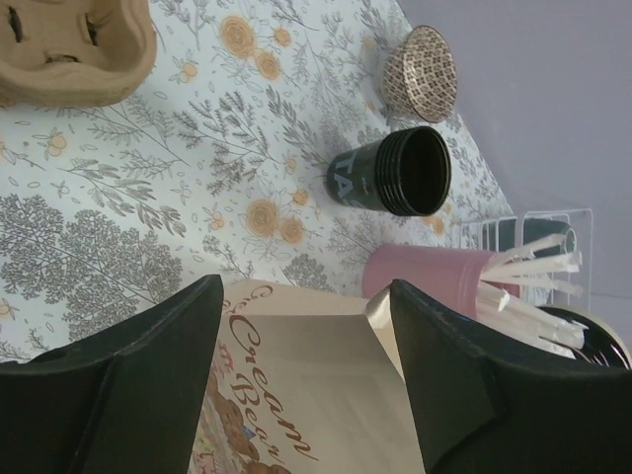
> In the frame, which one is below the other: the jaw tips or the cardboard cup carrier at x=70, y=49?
the jaw tips
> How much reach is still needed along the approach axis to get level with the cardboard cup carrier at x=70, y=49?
191 millimeters
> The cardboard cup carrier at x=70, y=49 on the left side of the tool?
yes
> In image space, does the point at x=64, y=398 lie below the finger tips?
yes
